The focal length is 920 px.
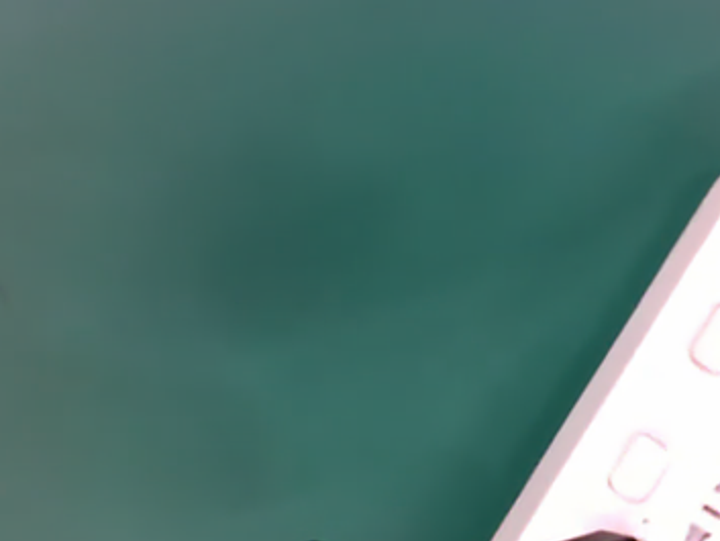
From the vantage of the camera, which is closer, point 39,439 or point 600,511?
point 600,511

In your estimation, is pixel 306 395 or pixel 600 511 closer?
pixel 600 511

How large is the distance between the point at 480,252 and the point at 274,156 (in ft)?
0.213

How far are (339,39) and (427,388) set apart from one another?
10.3 centimetres

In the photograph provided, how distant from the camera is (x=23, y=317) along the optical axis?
27.6cm

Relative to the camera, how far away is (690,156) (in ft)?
0.856

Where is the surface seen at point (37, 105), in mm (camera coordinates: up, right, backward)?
(46, -89, -271)

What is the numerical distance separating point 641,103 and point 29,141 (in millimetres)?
173

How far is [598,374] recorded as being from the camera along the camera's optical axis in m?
0.258

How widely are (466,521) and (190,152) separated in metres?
0.135

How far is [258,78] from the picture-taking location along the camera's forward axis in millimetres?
267

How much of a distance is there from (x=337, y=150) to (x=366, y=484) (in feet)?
0.324

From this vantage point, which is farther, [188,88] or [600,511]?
[188,88]

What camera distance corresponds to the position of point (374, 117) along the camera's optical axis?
26.6cm

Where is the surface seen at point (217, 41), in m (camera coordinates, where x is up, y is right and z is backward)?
(0.064, -0.039, -0.267)

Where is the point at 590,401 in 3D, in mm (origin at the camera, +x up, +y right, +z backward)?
(-37, 64, -252)

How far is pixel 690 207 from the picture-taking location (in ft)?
0.860

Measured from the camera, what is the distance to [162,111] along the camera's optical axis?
26.9cm

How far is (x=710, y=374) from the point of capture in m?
0.238

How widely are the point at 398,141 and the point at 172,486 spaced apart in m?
0.121

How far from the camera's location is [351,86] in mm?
265
